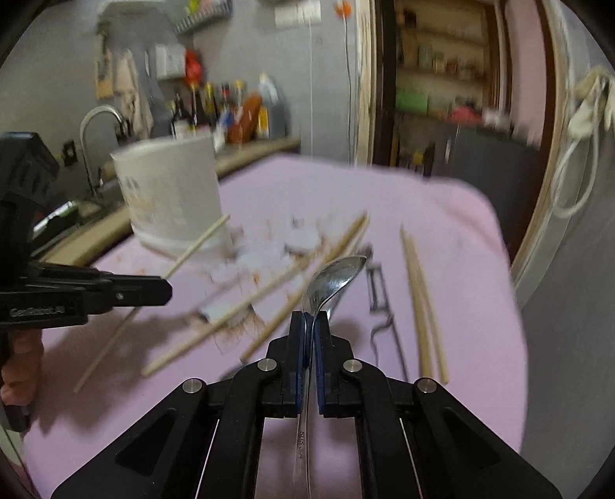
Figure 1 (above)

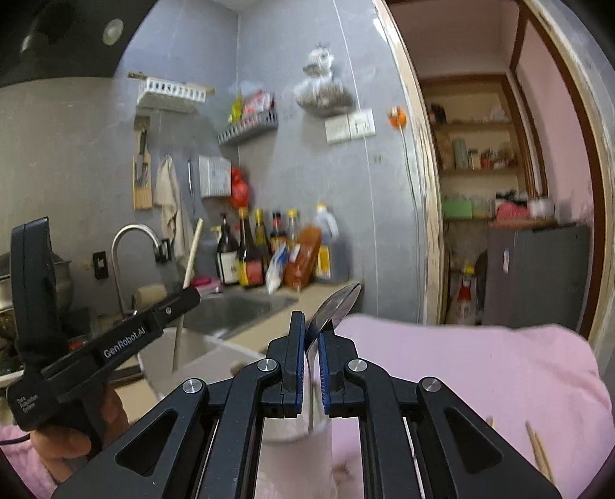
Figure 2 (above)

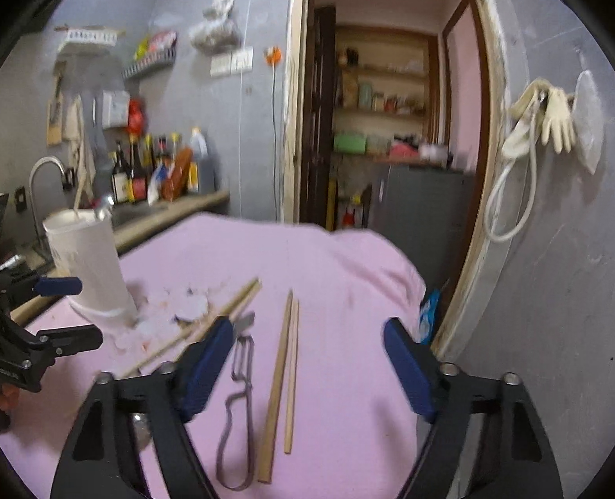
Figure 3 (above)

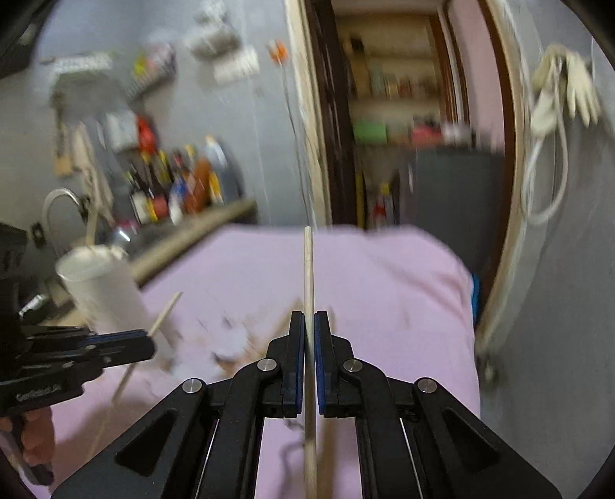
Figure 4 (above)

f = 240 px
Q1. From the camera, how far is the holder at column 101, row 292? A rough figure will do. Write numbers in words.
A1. seventeen centimetres

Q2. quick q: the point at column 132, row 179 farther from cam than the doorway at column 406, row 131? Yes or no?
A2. no

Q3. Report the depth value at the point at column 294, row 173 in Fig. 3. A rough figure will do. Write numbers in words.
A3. seventy-eight centimetres

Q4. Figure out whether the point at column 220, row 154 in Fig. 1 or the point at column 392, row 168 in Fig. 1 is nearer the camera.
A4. the point at column 220, row 154 in Fig. 1

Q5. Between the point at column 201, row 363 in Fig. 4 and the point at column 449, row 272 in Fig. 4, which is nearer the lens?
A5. the point at column 201, row 363 in Fig. 4

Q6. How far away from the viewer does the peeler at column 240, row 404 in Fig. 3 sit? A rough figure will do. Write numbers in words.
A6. sixteen centimetres

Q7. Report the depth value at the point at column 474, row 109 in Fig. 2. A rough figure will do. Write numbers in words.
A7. one hundred thirty-eight centimetres

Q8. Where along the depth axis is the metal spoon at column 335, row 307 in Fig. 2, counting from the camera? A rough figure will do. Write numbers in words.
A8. twelve centimetres

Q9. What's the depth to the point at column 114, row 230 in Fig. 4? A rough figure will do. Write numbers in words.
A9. seventy-two centimetres

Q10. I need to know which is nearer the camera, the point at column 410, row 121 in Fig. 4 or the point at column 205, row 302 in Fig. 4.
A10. the point at column 205, row 302 in Fig. 4

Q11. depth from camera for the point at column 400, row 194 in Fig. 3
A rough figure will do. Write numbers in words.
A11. one hundred five centimetres

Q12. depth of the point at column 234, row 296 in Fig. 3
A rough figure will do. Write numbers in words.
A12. twenty-nine centimetres

